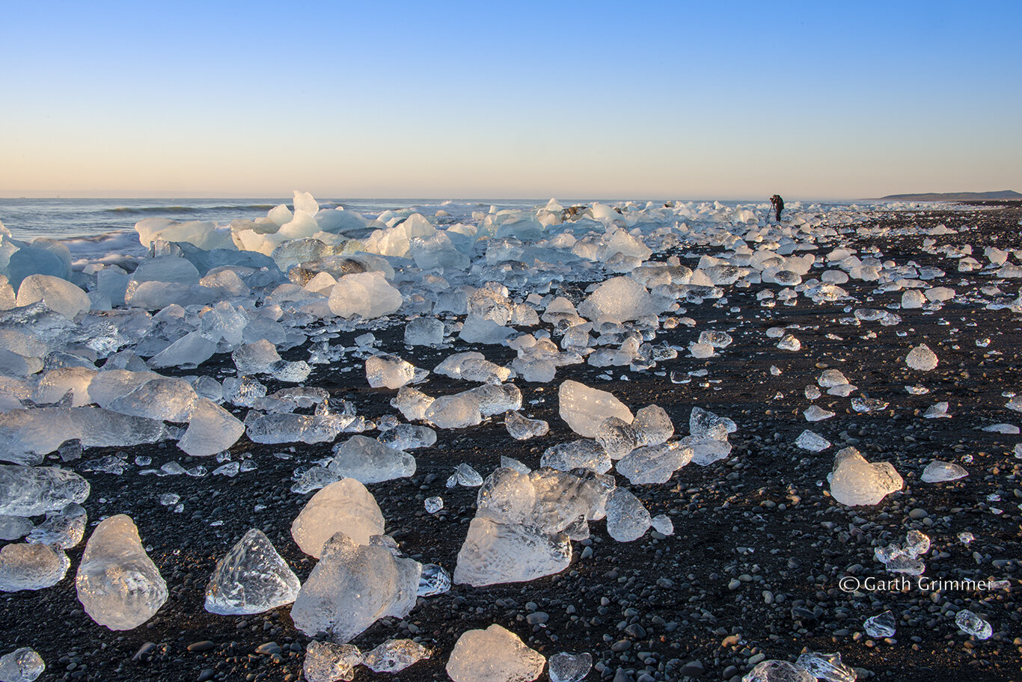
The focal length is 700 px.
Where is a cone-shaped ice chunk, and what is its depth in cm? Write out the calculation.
Position in the image: (355, 589)
Edge pixels: (291, 614), (420, 564)
Apparent span = sqrt((420 - 291)**2 + (614 - 564)**2) = 138 px
Real span ~ 47.0 cm
Depth = focal length * real span / apparent span = 700 * 47.0 / 138 = 238.4 cm
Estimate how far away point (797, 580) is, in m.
2.462
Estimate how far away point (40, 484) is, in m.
3.034
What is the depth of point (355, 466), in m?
3.272
